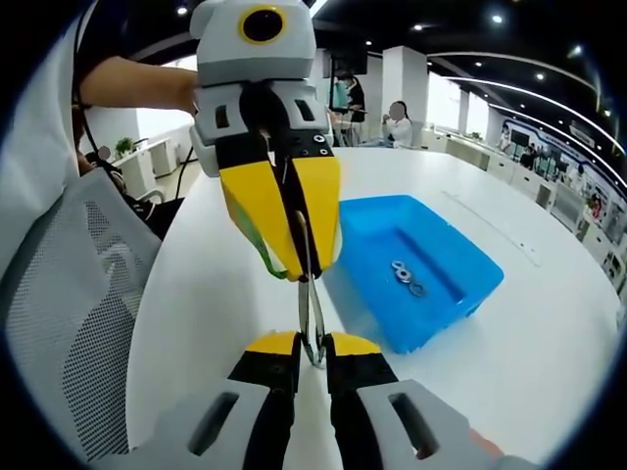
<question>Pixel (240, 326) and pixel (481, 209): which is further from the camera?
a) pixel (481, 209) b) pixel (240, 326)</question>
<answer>a</answer>
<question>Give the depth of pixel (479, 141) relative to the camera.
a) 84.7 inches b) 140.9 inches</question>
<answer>b</answer>
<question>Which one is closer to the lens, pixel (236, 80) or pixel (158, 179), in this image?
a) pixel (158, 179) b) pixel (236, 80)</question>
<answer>b</answer>
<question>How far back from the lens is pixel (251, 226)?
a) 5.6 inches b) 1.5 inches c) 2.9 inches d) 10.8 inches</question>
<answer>c</answer>
